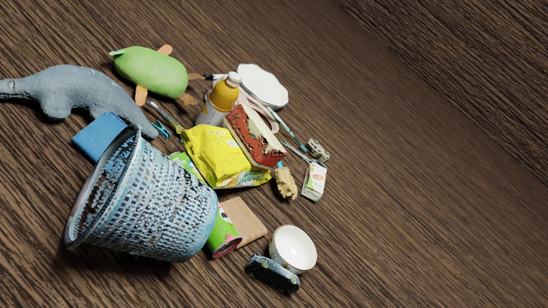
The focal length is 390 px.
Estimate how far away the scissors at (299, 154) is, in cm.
122.8
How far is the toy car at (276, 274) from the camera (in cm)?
82.0
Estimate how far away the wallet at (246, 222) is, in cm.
89.1
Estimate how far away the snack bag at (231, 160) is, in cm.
94.3
